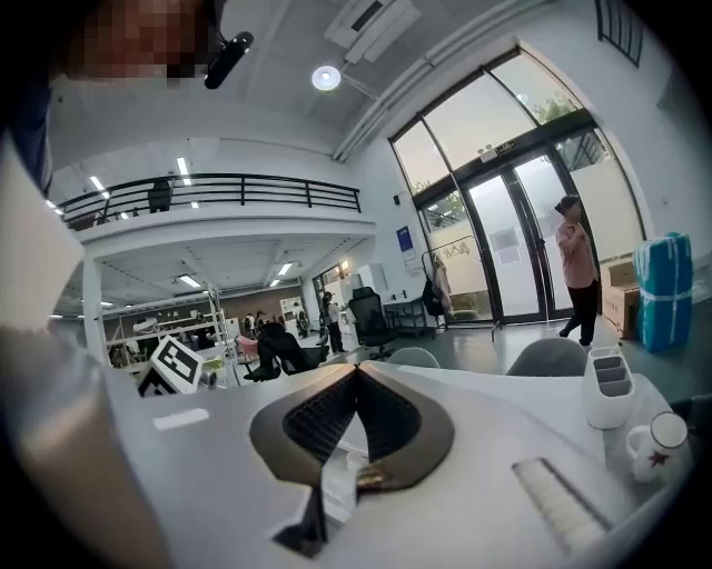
does the camera sit more than 27 feet from pixel (205, 288)
(1) No
(2) Yes
1

please estimate depth for pixel (482, 158)
(1) 6 feet
(2) 4 feet
1

What's the depth of pixel (277, 223) in this frame?
(1) 8 feet
(2) 4 feet
(3) 16 feet
(4) 2 feet
1

Depth estimate for pixel (437, 137), please.
(1) 3 feet
(2) 7 feet
(3) 34 feet
(4) 16 feet
2

What is the distance between pixel (482, 158) and pixel (418, 175), measured point to point?
(1) 4 feet
(2) 2 feet
1

